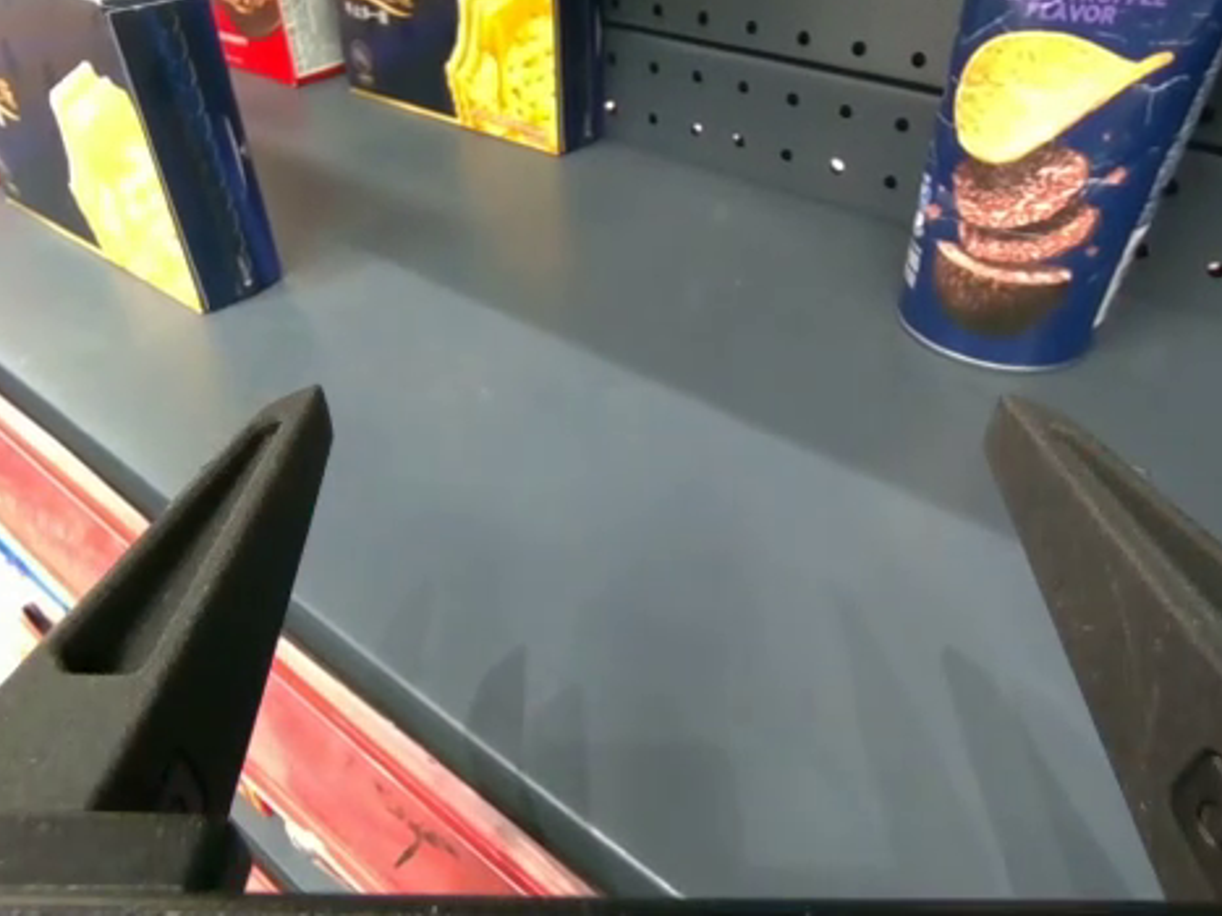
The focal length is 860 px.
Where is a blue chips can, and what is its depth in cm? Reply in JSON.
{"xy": [1055, 155], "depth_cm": 25.9}
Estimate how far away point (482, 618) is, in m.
0.212
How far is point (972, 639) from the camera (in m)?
0.208
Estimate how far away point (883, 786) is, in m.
0.179
